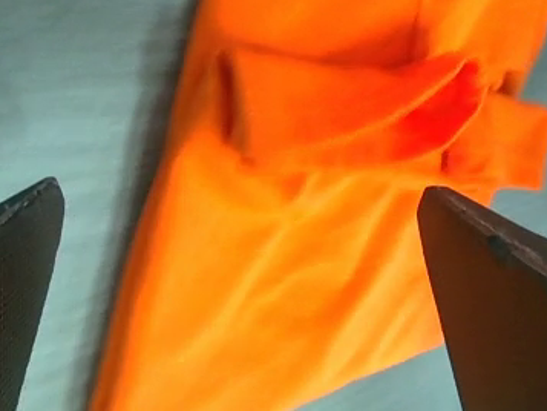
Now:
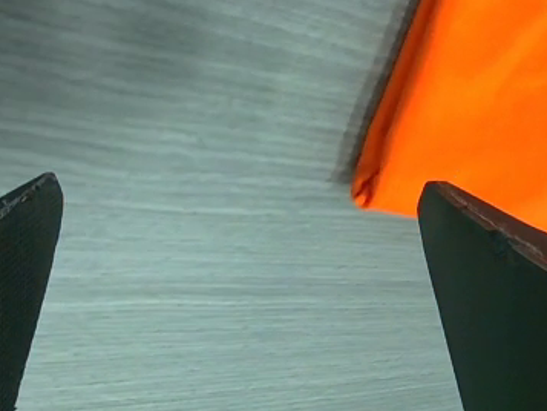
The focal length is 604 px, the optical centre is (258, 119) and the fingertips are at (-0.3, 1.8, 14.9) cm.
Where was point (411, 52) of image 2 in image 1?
[118, 335]
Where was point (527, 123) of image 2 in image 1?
[271, 333]
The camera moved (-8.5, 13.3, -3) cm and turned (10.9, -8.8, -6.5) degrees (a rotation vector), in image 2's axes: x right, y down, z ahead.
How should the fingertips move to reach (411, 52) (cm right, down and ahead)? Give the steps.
In image 1: (118, 335)
Lens distortion: small
With the camera's turn undone = (118, 335) rotated by (-10.9, 8.8, 6.5) degrees = (174, 454)
Shift in y = 454 − 52 = 402 px
Pixels from centre = 454 − 119 = 335 px
Depth = (focal length × move down − pixels from centre × move ahead) ÷ shift = (604 × 13.3 − 335 × (-3)) ÷ 402 = (8033.2 − (-1005)) ÷ 402 = 9038.2 ÷ 402 = 22.5 cm
Right of the camera = (x − centre x) × depth ÷ focal length = (411 − 258) × 22.5 ÷ 604 = 5.7 cm
Down from the camera = (y − centre y) × depth ÷ focal length = (52 − 119) × 22.5 ÷ 604 = -2.5 cm
From the fingertips = (right, down, depth) − fingertips = (5.7, -2.5, 22.5) − (-0.3, 1.8, 14.9) = (6.0, -4.3, 7.6) cm
Between the fingers? no
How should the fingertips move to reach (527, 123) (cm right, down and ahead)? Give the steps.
In image 1: (271, 333)
Lens distortion: small
With the camera's turn undone = (271, 333) rotated by (-10.9, 8.8, 6.5) degrees = (336, 483)
Shift in y = 483 − 123 = 360 px
Pixels from centre = 483 − 119 = 364 px
Depth = (focal length × move down − pixels from centre × move ahead) ÷ shift = (604 × 13.3 − 364 × (-3)) ÷ 360 = (8033.2 − (-1092)) ÷ 360 = 9125.2 ÷ 360 = 25.3 cm
Right of the camera = (x − centre x) × depth ÷ focal length = (527 − 258) × 25.3 ÷ 604 = 11.3 cm
Down from the camera = (y − centre y) × depth ÷ focal length = (123 − 119) × 25.3 ÷ 604 = 0.2 cm
From the fingertips = (right, down, depth) − fingertips = (11.3, 0.2, 25.3) − (-0.3, 1.8, 14.9) = (11.6, -1.6, 10.4) cm
Between the fingers? no
